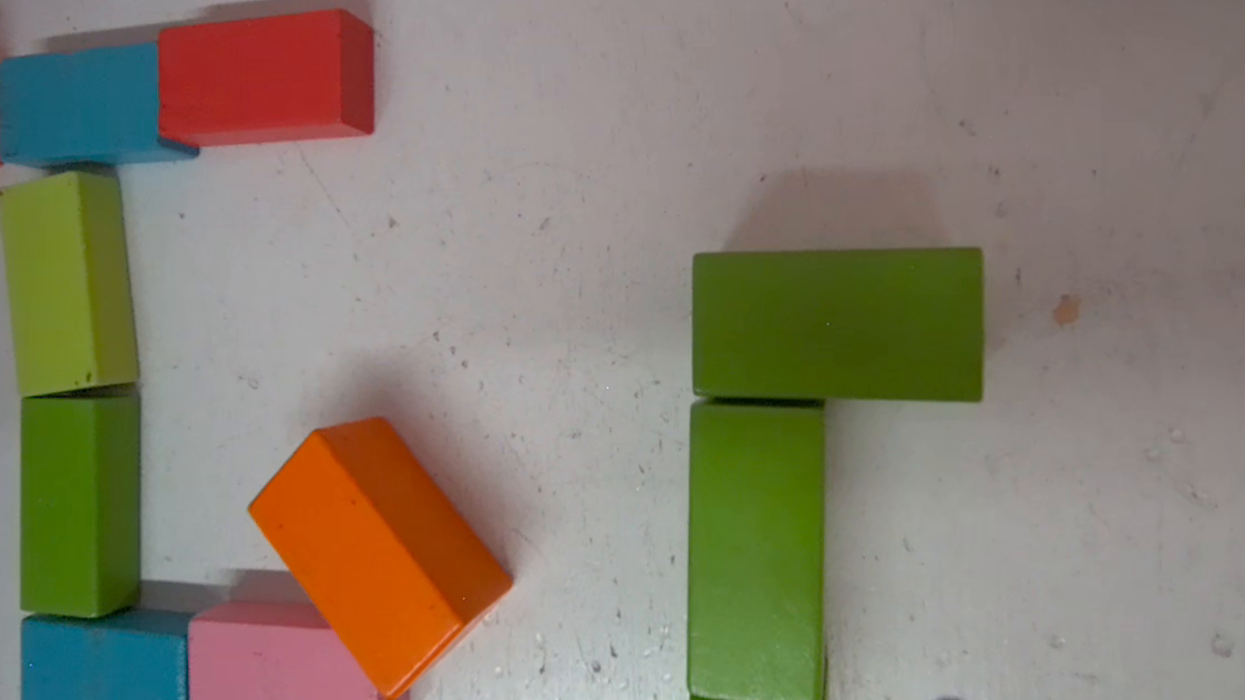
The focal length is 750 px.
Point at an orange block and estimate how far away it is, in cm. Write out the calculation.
Pixel: (397, 573)
Endpoints: (298, 448), (451, 644)
Apparent size = √((451 − 298)² + (644 − 448)²) = 249 px
Real size ≈ 5.9 cm
Depth = focal length × real size ÷ apparent size = 750 × 5.9 ÷ 249 = 17.8 cm
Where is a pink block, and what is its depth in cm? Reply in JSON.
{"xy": [271, 669], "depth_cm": 20.4}
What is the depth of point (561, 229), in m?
0.203
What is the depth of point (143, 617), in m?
0.224
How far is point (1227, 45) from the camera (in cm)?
16.9
